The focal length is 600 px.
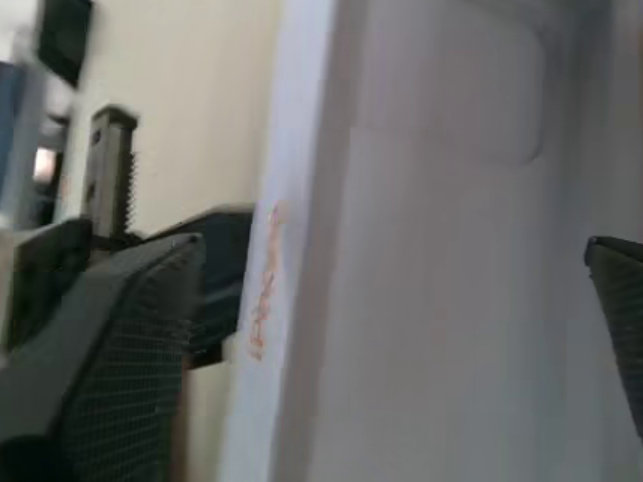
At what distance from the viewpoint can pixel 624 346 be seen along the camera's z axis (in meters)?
0.09

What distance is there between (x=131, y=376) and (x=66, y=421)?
1.3cm

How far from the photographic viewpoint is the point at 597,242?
0.320ft

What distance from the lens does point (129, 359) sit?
0.233 feet

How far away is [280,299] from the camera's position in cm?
10.7

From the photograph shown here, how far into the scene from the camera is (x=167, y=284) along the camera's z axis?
0.08 m

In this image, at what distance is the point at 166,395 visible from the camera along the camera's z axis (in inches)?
3.25

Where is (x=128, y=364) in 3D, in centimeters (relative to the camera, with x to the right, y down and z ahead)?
(-2.2, 1.4, 7.0)

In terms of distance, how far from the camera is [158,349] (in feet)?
0.26

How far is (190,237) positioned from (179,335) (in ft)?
0.05

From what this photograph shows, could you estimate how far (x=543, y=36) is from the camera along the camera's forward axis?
155 mm

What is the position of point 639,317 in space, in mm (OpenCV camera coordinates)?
(45, 11, 83)

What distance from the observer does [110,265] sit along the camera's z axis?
8.3 cm

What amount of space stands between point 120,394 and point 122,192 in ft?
0.45

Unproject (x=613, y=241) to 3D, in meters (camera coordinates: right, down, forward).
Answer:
(0.047, 0.000, 0.094)
